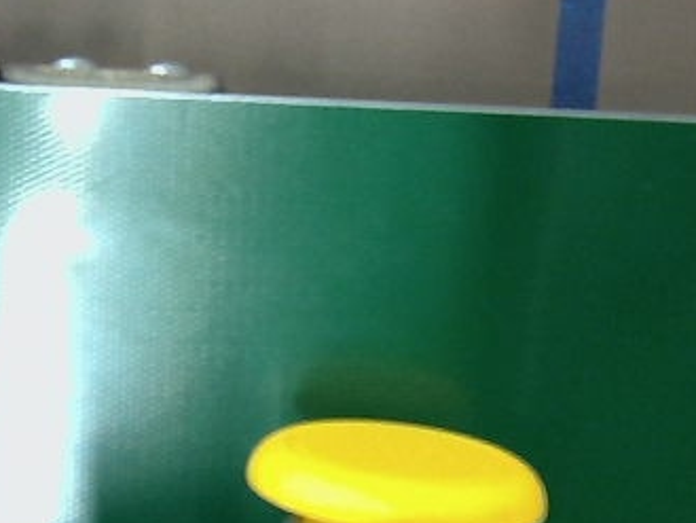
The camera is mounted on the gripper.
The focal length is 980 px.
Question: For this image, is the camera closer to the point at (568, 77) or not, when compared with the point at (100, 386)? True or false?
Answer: False

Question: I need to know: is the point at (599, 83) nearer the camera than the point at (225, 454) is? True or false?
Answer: False

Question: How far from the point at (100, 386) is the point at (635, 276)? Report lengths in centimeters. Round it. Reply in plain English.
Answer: 9 centimetres or so.

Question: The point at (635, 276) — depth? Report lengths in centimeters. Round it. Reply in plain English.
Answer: Looks like 16 centimetres.

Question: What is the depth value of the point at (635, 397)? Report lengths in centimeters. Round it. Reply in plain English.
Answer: Maybe 16 centimetres.

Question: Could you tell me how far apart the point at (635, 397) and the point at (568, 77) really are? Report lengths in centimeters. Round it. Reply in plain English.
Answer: Just about 9 centimetres.

